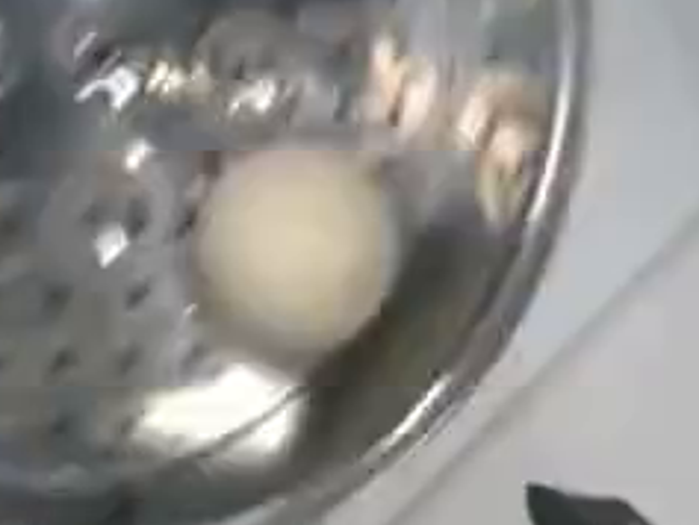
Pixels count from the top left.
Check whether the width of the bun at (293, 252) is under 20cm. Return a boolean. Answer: True
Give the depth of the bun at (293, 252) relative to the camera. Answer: Estimated at 319mm.
